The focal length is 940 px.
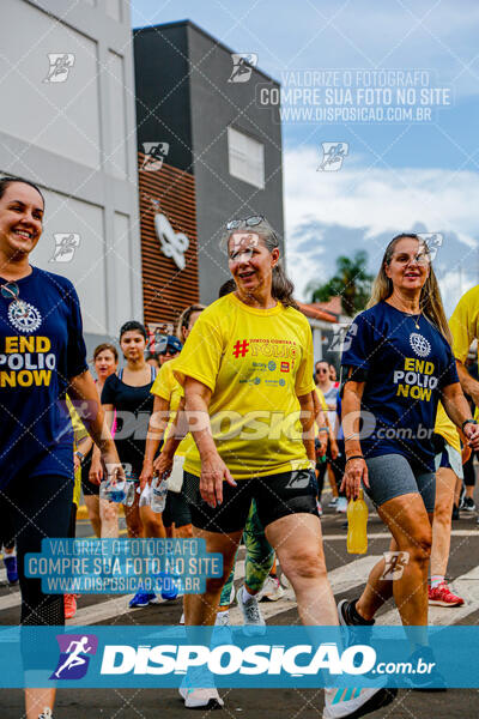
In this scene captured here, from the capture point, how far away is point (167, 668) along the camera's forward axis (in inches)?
183

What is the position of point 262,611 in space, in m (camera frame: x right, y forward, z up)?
(0.15, 6.20, -1.67)

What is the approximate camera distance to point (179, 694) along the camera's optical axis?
4.36 metres

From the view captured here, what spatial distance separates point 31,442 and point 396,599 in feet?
5.75

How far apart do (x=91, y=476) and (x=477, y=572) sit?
3.36m

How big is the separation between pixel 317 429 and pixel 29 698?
7.87 metres

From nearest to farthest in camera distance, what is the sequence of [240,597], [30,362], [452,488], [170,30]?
[30,362], [240,597], [452,488], [170,30]

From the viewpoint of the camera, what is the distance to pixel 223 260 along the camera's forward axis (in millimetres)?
22375

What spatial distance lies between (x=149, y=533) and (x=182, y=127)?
51.8 feet

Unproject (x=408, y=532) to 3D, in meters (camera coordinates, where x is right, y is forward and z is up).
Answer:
(0.74, 4.10, -0.76)

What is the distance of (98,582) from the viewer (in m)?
7.51

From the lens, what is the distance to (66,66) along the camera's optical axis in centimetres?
1540

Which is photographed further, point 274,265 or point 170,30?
point 170,30

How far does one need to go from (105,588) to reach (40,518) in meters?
4.04

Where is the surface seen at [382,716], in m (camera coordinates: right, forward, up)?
(0.59, 3.85, -1.47)

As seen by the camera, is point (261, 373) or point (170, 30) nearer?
point (261, 373)

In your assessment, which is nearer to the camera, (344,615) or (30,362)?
(30,362)

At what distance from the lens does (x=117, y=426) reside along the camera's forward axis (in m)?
7.18

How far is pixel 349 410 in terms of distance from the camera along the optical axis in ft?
14.2

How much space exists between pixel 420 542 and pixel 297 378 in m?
0.90

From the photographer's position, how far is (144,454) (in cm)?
710

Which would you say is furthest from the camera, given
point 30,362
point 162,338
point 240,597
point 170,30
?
point 170,30

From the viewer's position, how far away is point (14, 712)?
4098 mm
